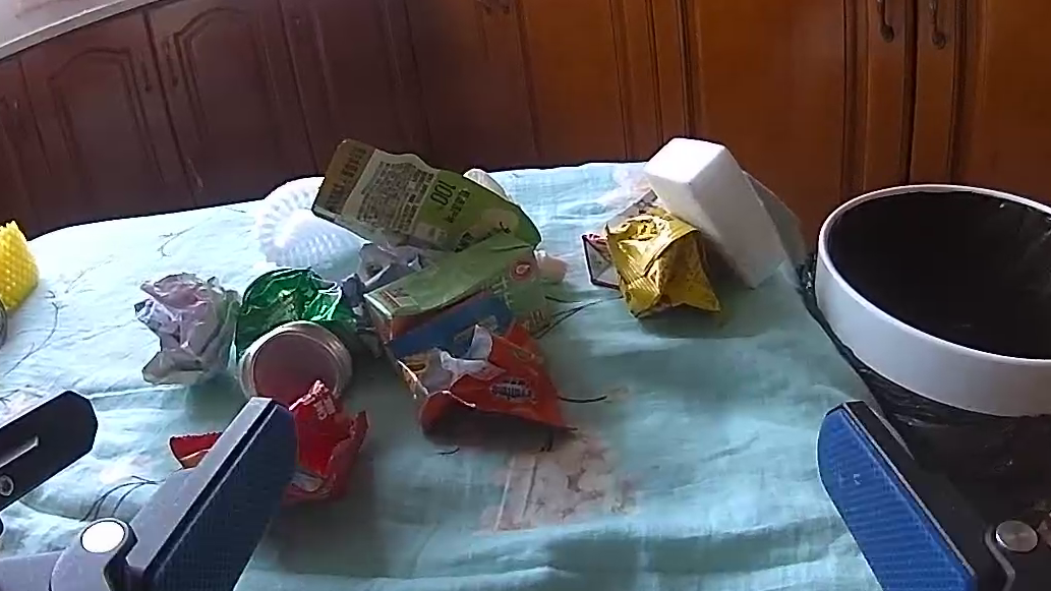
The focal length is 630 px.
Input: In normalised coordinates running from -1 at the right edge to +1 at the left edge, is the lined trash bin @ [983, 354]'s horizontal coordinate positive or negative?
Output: negative
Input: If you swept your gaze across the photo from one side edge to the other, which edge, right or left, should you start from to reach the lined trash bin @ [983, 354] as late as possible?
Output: left
